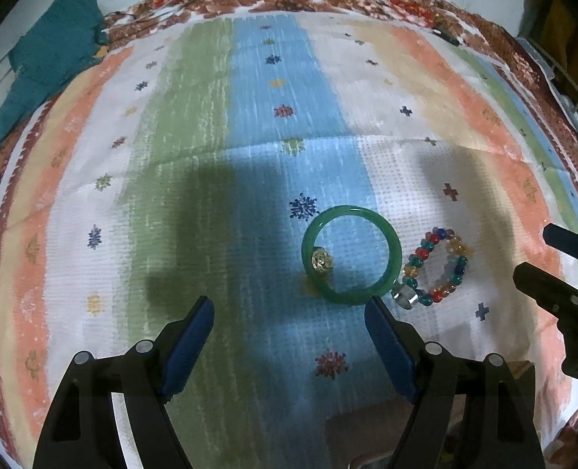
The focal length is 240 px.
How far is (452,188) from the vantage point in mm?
192

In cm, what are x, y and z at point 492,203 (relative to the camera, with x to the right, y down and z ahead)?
(22.0, -3.5, 19.0)

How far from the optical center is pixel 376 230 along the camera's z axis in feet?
0.581

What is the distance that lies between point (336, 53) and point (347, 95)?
4.46 inches

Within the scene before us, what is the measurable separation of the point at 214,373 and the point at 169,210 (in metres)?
0.128

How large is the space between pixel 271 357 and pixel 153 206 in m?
0.150

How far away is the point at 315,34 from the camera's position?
299mm

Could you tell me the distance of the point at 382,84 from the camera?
24.7 centimetres

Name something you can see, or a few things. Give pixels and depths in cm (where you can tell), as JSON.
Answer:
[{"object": "teal cloth", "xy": [50, 55]}, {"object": "striped cloth", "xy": [246, 137], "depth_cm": 20.8}, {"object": "small gold ring", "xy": [321, 260]}, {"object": "silver ring", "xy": [404, 296]}, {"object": "green bangle", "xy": [392, 250]}, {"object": "multicoloured bead bracelet", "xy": [437, 268]}]

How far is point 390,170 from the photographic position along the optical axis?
19.5 centimetres

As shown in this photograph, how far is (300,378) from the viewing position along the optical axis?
140mm

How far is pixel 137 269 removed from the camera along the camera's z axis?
15.9 centimetres

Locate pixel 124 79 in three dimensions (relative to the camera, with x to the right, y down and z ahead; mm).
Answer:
(-262, -251, 256)

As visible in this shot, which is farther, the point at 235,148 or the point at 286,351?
the point at 235,148

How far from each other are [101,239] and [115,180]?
62 mm

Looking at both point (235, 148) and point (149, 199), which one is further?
point (235, 148)

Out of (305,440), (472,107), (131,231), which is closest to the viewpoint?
(305,440)

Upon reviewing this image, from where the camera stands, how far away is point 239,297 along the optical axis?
6.21 inches
